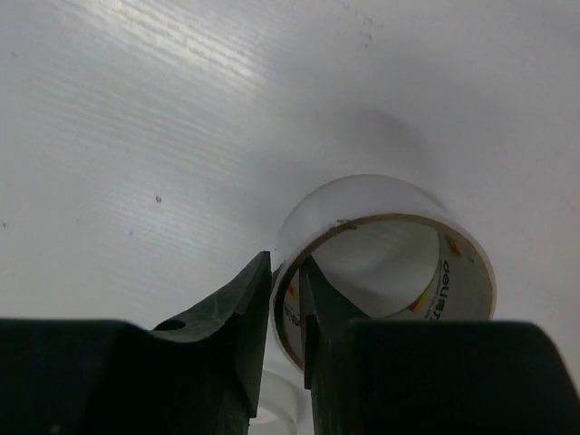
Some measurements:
Q1. From where this photo was taken, how far away is point (530, 66)? [inches]
A1. Its depth is about 5.6in.

Q2. Camera distance of point (279, 119)? [inches]
A2. I'd estimate 5.9in.

Q3. What's the depth to point (186, 94)? [inches]
A3. That's 5.7in.

Q4. If you measured straight from point (279, 119) to point (110, 88) with a ruler, what would you get? [inches]
A4. Roughly 2.7in in a straight line.

Q5. What's the range from the camera to point (110, 88)? [inches]
A5. That's 5.6in.

Q6. Who's farther from the camera here, point (161, 290) or point (97, 19)?
A6. Point (161, 290), by depth.

Q7. So how far away from us is point (220, 33) in this picture? [inches]
A7. Depth: 5.4in.

